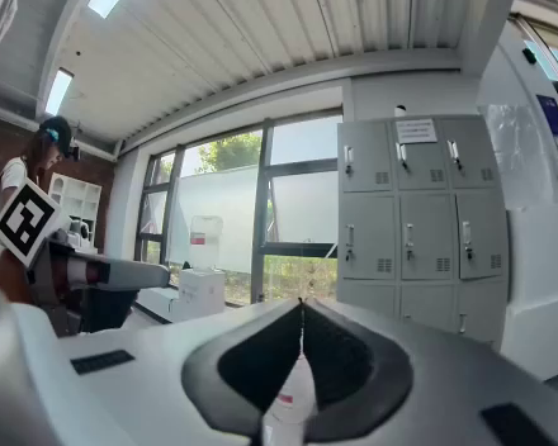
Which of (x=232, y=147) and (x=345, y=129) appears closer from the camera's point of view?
(x=345, y=129)

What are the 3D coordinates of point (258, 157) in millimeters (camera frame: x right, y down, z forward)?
(-263, -779, 2215)

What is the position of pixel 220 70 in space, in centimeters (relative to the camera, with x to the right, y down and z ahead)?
(-71.5, -168.1, 173.8)

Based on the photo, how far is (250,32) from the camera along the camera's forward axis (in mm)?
1264

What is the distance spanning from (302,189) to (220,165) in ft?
4.19

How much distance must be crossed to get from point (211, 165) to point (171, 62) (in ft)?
4.55

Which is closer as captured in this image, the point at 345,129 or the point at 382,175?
the point at 382,175

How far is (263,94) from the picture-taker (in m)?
1.86

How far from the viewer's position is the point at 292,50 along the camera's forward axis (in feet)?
4.73

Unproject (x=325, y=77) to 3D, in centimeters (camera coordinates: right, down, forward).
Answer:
(42.7, -144.0, 154.1)

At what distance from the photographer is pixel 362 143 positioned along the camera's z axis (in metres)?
0.94

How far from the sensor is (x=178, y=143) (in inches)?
114.53

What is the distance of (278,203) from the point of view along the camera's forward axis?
6.615 feet

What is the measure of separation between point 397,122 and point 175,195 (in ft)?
9.91

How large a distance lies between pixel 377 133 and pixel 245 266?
5.905 ft

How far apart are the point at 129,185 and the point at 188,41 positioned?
2683mm

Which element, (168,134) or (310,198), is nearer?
(310,198)

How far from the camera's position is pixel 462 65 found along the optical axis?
3.027ft

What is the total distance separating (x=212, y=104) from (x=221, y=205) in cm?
128.6

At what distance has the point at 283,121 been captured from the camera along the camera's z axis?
210.3 cm

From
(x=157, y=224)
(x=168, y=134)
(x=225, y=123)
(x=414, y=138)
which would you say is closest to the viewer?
(x=414, y=138)

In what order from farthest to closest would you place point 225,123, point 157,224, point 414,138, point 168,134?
point 157,224
point 168,134
point 225,123
point 414,138

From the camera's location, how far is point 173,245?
271.5 cm
